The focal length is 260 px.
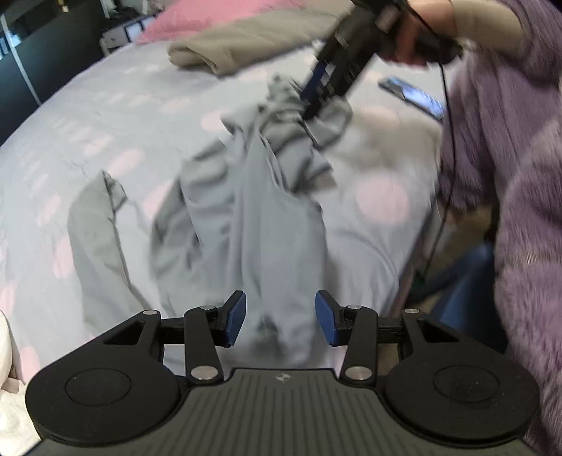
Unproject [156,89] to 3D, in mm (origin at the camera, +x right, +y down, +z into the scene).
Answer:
(-323, -365, 538)

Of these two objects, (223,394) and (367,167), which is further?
(367,167)

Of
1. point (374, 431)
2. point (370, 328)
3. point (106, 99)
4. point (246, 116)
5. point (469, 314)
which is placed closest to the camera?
point (374, 431)

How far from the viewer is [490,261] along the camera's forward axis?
262 mm

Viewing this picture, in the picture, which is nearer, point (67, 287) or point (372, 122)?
point (67, 287)

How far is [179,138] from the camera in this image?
396 mm

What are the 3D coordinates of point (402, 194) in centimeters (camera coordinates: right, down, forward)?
(15.3, -4.8, 30.7)

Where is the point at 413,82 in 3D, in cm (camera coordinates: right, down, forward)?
(30.2, -34.4, 47.2)

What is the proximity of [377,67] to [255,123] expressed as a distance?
1.467ft

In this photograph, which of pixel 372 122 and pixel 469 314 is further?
pixel 372 122

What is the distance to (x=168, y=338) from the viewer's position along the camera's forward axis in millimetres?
88

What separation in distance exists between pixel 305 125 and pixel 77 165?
453 millimetres

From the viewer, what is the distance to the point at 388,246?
0.886ft

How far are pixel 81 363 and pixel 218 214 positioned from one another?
231mm

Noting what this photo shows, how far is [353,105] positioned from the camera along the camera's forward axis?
414mm

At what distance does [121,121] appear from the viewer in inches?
18.33

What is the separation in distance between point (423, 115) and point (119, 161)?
21.80 inches

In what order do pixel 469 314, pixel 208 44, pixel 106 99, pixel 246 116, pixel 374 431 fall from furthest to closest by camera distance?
pixel 106 99 → pixel 208 44 → pixel 246 116 → pixel 469 314 → pixel 374 431

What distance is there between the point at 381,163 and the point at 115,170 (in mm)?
421

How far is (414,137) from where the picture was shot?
36.4 cm

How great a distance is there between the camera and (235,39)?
503 millimetres

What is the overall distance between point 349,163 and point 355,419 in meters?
0.329

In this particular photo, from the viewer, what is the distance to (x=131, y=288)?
251mm
